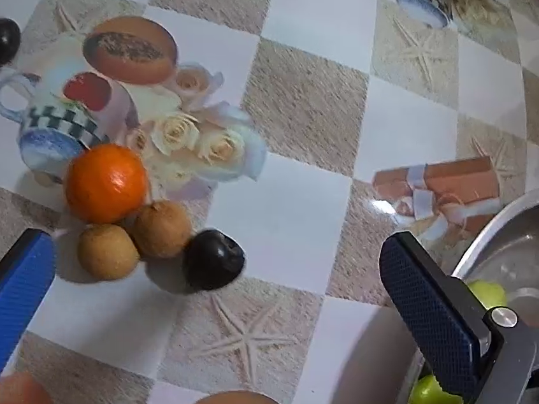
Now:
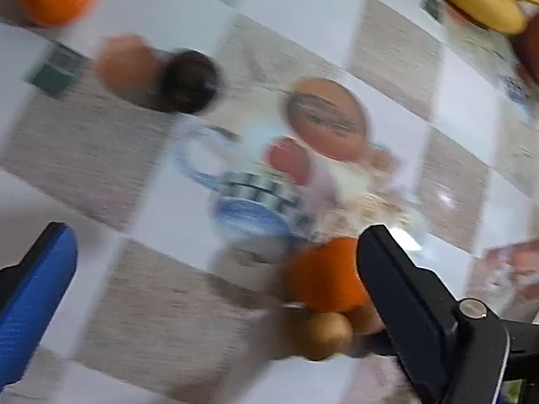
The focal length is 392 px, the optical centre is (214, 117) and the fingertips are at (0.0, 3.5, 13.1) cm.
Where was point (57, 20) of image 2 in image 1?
out of view
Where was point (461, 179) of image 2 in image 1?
[317, 89]
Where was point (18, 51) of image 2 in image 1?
out of view
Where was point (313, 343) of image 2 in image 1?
[84, 253]
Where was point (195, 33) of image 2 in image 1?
[17, 7]
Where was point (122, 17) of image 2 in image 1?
out of view
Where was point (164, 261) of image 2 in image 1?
out of view
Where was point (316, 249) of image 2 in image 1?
[76, 164]
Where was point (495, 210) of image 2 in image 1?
[384, 123]
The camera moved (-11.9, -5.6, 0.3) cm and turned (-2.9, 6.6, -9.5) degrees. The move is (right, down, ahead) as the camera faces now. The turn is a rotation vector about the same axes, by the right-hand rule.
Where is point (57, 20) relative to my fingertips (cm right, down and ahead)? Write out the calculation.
Same point in image 1: out of view, so can't triangulate
Estimated depth ≈ 15.7 cm
Right of the camera ≈ -6.8 cm
Down from the camera ≈ -4.2 cm
Offset = (right, down, depth) − fingertips = (-6.8, -4.2, 15.7) − (0.0, 3.5, 13.1) = (-6.8, -7.7, 2.6) cm
Between the fingers? no
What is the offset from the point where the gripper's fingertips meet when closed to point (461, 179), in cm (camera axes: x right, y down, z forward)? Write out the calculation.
Same point in image 1: (317, 89)
Lens distortion: too large to triangulate
Estimated depth ≈ 20.6 cm
Right of the camera ≈ 15.3 cm
Down from the camera ≈ 3.8 cm
Offset = (right, down, depth) − fingertips = (15.3, 3.8, 20.6) − (0.0, 3.5, 13.1) = (15.3, 0.3, 7.5) cm
Between the fingers? no
